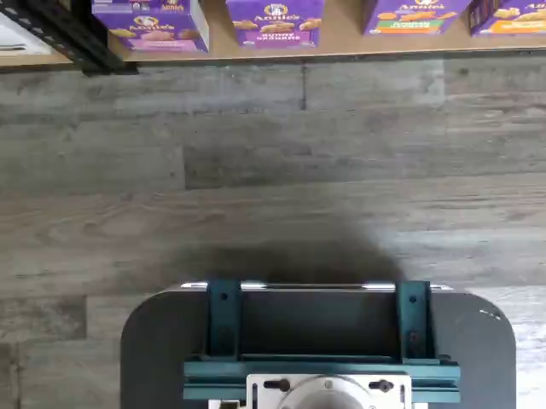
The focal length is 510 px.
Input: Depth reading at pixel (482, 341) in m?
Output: Roughly 0.657 meters from the viewpoint.
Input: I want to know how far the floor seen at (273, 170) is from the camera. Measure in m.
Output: Estimated at 0.986 meters.
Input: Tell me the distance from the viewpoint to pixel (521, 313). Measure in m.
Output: 0.970 meters, roughly.
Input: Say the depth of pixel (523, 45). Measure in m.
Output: 0.914 meters or so.
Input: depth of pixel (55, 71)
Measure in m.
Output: About 1.003 meters.
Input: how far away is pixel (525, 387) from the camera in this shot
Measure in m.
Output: Around 0.968 meters.
